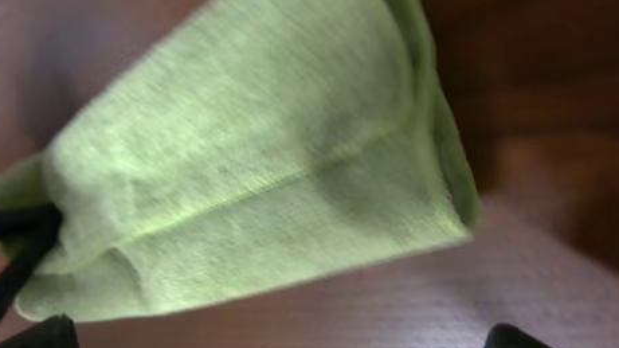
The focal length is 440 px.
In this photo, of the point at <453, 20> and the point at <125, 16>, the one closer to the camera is the point at <453, 20>.
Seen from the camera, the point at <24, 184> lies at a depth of 10.3 in.
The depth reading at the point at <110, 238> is 8.3 in.
